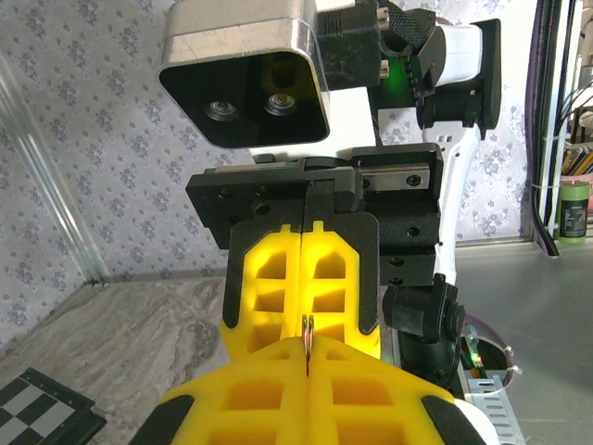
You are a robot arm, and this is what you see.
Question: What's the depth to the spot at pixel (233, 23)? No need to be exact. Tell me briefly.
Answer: Depth: 9 cm.

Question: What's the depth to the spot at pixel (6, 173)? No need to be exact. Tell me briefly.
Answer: Depth: 75 cm.

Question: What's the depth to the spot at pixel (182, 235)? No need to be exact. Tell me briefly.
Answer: Depth: 86 cm.

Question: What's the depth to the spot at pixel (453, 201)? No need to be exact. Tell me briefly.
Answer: Depth: 42 cm.

